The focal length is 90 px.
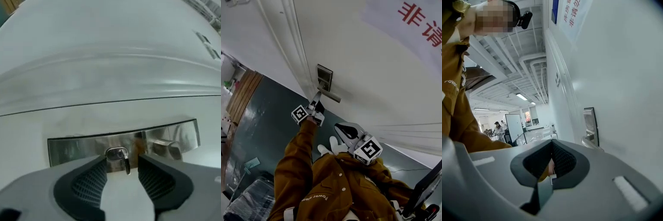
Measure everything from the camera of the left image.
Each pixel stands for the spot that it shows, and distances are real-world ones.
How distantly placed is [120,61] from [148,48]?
11.1 cm

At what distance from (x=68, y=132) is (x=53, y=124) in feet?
0.11

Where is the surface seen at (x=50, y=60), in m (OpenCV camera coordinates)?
(-0.138, -0.113, 0.176)

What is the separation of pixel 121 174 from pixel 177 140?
14.3 centimetres

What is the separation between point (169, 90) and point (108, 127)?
0.18 meters

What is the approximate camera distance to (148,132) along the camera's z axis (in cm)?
16.3

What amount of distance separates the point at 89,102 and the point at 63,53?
0.457ft

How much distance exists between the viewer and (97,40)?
211 millimetres

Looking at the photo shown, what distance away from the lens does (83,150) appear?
150 mm

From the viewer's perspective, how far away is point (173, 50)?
0.783 ft

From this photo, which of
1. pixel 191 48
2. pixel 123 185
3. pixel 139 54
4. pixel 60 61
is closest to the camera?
pixel 123 185

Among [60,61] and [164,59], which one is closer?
[60,61]

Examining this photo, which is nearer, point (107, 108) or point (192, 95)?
point (107, 108)

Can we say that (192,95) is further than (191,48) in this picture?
No

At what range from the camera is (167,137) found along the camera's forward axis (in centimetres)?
16.4

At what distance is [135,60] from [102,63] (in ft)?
0.27

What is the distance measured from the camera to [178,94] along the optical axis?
0.664 ft

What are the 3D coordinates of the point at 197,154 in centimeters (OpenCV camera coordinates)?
(23.8, 12.3, 16.8)

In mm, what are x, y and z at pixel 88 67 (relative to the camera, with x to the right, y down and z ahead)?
(-47, -90, 180)

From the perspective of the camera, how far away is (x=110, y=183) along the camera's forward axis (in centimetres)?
14.3

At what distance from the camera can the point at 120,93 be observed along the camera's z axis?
180 millimetres

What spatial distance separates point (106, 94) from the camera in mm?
176

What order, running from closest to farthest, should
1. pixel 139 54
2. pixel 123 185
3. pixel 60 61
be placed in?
1. pixel 123 185
2. pixel 60 61
3. pixel 139 54
